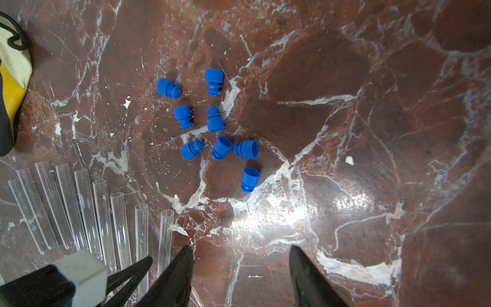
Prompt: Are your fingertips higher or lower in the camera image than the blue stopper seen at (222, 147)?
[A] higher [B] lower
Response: [B] lower

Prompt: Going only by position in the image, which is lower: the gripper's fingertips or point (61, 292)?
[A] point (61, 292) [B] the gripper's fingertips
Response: [A] point (61, 292)

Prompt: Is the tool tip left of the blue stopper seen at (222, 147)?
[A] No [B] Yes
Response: [A] No

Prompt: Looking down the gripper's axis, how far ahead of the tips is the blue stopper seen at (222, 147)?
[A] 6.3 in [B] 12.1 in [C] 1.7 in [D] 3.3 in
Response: [D] 3.3 in

